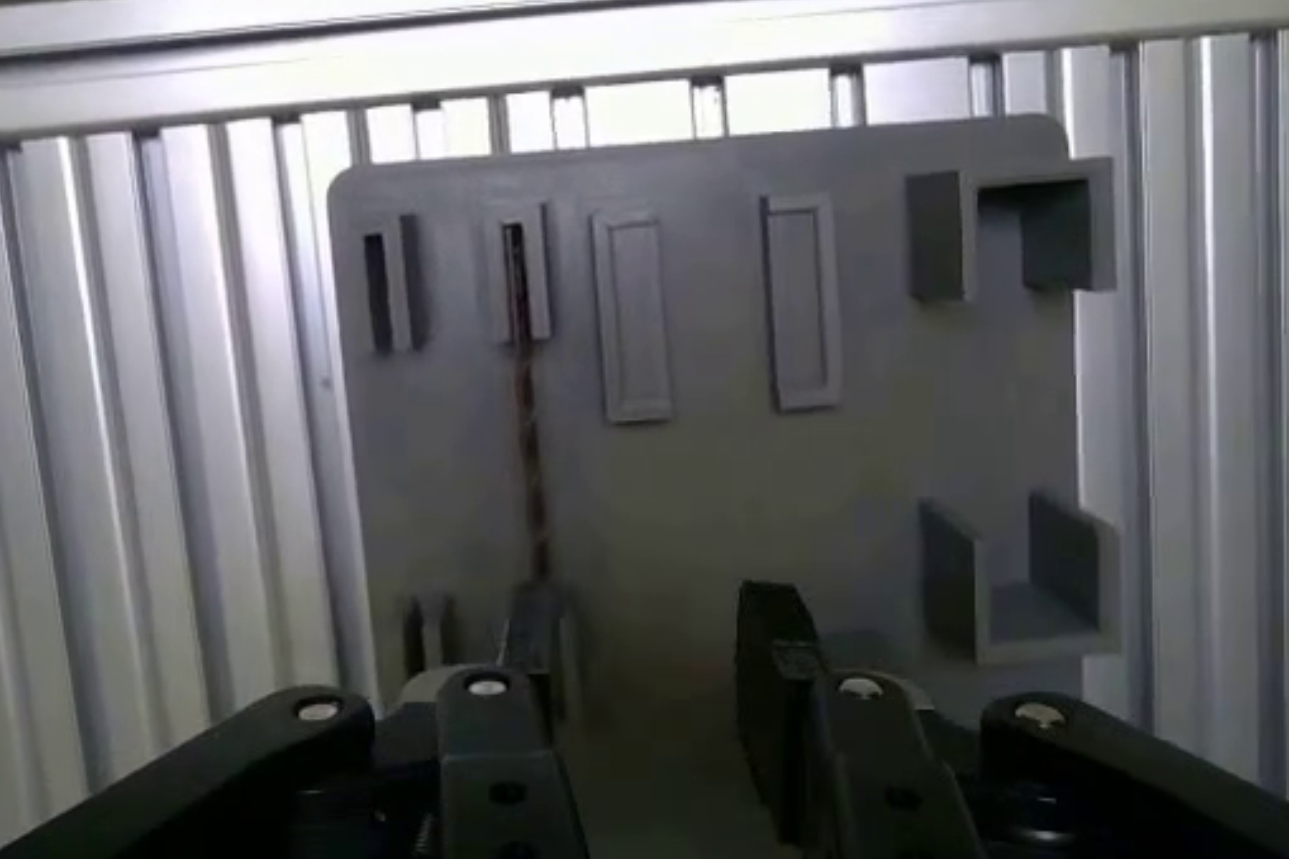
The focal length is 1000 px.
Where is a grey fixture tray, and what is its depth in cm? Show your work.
Position in the image: (786, 391)
Edge pixels: (361, 504), (1075, 447)
Span in pixels = √((1075 − 361)² + (504 − 447)²) = 716 px
Real span ≈ 20.6 cm
Depth = focal length × real span ÷ span in pixels = 1000 × 20.6 ÷ 716 = 28.8 cm
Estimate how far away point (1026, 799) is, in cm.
10.3
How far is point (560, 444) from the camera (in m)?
0.283
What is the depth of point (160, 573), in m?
0.294
